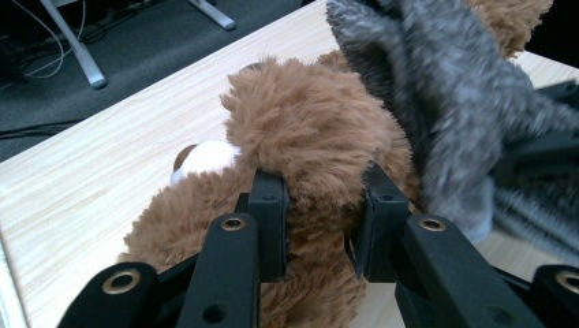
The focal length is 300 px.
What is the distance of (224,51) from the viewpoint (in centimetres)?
40.2

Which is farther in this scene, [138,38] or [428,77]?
[138,38]

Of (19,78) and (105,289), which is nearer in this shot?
(105,289)

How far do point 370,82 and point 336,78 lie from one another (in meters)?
0.045

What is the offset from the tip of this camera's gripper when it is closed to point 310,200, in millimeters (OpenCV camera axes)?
(-4, 4, -28)

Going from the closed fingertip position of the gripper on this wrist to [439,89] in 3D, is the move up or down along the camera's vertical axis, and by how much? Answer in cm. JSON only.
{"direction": "up", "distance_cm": 3.5}

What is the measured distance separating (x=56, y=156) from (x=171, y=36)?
1607 mm

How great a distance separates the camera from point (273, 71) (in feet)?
0.319

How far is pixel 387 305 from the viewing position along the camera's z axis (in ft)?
0.644

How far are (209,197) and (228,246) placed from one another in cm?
4.3

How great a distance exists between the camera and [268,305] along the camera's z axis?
0.087 metres

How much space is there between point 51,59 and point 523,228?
213.3 centimetres

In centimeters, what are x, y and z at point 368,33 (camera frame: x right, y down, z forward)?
(3.6, -5.8, 13.2)

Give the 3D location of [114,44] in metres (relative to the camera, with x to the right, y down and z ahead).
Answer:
(-0.991, -0.679, 1.671)

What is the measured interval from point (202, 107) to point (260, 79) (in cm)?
25.5

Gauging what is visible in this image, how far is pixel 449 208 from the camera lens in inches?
4.68

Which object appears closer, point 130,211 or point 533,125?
point 533,125

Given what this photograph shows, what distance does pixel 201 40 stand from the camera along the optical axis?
162.7 centimetres

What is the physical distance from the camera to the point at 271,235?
78 mm

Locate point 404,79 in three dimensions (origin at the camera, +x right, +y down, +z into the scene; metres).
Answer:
(0.051, -0.036, 0.128)

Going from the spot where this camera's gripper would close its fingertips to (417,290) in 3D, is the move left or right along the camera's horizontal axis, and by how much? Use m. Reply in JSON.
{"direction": "right", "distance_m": 0.018}

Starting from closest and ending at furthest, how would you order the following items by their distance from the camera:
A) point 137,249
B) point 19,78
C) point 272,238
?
point 272,238 < point 137,249 < point 19,78

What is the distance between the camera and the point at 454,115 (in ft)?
0.365

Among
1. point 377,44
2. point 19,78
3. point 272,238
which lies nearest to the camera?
point 272,238

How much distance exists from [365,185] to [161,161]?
25.2 centimetres

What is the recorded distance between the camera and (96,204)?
0.264 m

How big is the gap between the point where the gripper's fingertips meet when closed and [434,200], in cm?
5.0
